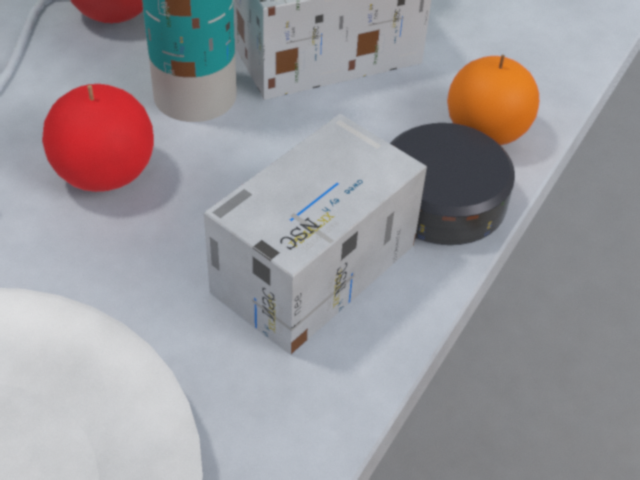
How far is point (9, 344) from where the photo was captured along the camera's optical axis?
54.6 cm

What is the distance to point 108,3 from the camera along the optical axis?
72.4 centimetres

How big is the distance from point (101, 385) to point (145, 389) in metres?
0.03

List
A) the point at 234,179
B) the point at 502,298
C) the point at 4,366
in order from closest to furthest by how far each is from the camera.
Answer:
the point at 4,366 < the point at 234,179 < the point at 502,298

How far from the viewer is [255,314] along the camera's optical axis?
1.847 feet

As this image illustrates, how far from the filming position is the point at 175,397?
0.52 m

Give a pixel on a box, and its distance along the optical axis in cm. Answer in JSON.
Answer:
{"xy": [313, 230], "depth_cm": 53.0}

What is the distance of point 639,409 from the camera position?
155.1 centimetres

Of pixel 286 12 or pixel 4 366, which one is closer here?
pixel 4 366

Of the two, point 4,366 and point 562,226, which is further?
point 562,226

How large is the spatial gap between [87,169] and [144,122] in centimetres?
4.7

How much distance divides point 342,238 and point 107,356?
0.14 m

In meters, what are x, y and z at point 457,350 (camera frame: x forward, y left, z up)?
(1.614, -0.227, -0.182)

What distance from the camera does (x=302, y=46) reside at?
2.249ft

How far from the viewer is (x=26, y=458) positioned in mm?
508

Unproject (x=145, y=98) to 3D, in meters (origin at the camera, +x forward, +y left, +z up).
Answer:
(0.705, 0.126, 0.102)

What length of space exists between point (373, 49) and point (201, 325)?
259 mm

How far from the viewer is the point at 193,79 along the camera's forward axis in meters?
0.66
